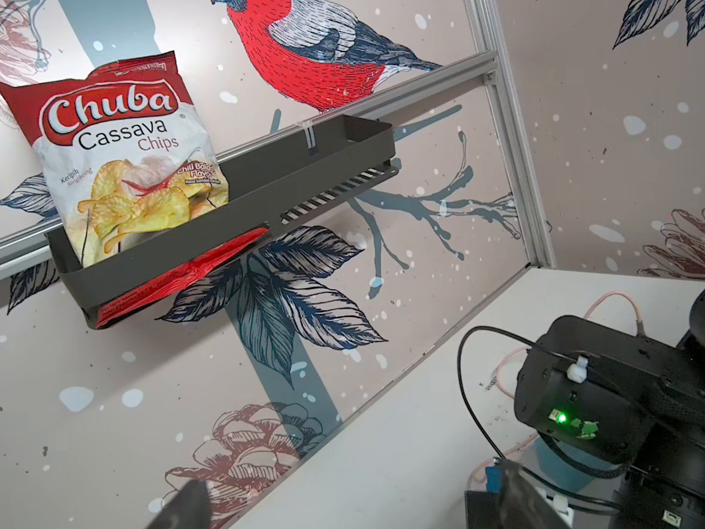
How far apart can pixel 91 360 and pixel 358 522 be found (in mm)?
374

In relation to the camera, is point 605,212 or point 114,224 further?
point 605,212

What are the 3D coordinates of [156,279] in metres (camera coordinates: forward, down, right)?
(0.384, 0.013, -0.187)

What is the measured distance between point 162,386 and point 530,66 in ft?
2.66

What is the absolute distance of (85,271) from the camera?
0.35 meters

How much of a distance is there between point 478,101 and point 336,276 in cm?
45.6

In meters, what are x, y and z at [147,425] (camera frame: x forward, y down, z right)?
(0.534, 0.199, -0.272)

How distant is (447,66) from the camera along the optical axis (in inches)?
28.67

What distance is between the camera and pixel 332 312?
0.68 meters

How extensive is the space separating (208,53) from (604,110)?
650 mm

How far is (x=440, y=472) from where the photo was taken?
1.624 ft

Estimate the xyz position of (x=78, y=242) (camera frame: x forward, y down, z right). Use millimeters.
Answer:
(394, -20, -268)

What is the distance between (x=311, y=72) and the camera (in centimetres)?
64.0

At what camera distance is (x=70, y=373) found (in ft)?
1.60

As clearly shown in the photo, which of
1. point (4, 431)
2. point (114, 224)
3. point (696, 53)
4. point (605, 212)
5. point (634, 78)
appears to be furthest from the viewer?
point (605, 212)

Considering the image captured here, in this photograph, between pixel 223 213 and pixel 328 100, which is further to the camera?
pixel 328 100

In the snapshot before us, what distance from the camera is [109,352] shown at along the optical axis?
1.670 ft

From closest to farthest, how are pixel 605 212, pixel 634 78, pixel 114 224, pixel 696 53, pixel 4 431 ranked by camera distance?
pixel 114 224 → pixel 4 431 → pixel 696 53 → pixel 634 78 → pixel 605 212

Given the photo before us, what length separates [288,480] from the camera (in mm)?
582

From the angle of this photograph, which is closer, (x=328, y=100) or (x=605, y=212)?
(x=328, y=100)

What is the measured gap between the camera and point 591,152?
74.5 centimetres

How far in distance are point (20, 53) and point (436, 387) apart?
2.213 ft

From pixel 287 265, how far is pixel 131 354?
0.792 feet
